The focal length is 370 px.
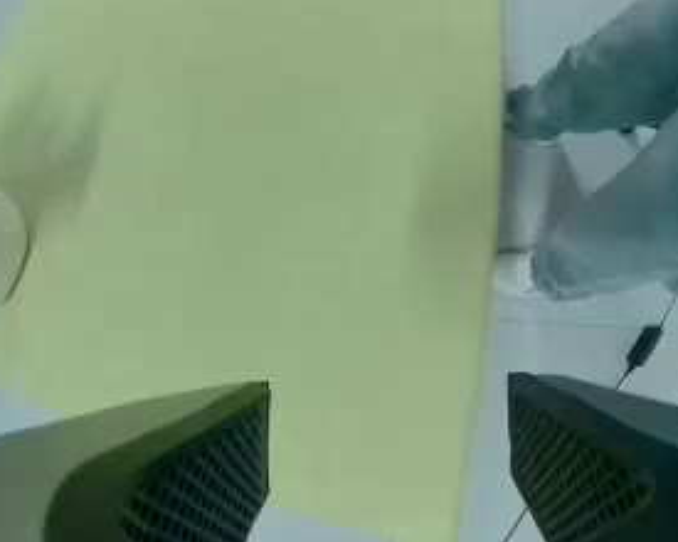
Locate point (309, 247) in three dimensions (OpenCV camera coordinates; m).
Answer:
(-0.021, -0.016, 0.263)

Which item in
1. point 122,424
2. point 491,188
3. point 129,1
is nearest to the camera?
point 122,424

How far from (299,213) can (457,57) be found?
0.544ft

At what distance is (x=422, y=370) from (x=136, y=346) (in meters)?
0.225

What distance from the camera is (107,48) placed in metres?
0.295

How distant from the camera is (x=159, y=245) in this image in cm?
28.7

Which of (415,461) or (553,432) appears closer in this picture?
(553,432)

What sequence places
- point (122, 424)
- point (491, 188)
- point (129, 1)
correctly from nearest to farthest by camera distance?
point (122, 424)
point (491, 188)
point (129, 1)

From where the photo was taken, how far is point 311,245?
0.262m

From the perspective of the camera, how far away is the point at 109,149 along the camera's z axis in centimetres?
29.5

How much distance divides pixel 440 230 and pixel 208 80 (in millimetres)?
221

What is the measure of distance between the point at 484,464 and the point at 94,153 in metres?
0.987

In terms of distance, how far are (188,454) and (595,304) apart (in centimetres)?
104.0

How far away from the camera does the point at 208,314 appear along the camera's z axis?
11.01 inches

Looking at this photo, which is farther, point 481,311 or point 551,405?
point 481,311

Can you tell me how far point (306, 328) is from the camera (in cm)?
26.5

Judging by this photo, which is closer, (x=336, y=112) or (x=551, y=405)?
(x=551, y=405)

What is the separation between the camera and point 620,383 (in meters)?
0.843

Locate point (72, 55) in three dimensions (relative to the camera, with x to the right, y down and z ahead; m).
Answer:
(-0.282, -0.207, 0.304)

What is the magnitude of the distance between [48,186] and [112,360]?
177mm

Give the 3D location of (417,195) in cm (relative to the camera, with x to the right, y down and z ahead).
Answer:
(5.4, -5.1, 24.8)

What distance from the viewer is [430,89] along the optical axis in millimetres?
242

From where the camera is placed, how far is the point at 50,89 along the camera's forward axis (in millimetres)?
311
